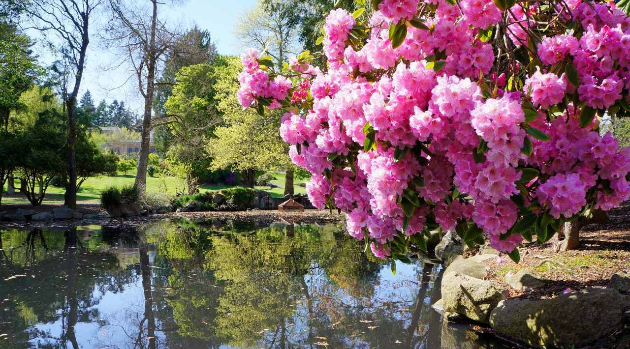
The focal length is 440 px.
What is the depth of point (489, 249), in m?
7.449
